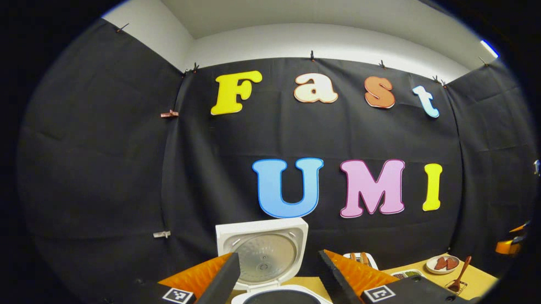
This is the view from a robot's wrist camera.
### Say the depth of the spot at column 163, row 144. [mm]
854 mm

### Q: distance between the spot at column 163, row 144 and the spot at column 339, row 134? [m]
0.929 m

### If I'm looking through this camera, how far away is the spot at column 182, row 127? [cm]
91.9 cm

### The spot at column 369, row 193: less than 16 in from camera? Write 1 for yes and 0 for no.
0

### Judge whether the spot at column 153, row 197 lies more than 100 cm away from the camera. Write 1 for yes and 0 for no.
0

